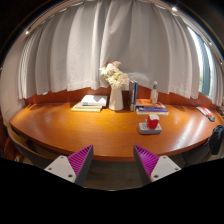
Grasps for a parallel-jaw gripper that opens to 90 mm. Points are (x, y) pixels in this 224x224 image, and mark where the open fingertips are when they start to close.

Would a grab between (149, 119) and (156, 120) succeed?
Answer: No

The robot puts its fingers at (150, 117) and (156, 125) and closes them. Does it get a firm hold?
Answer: Yes

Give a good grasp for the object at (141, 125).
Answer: [[146, 118], [159, 121]]

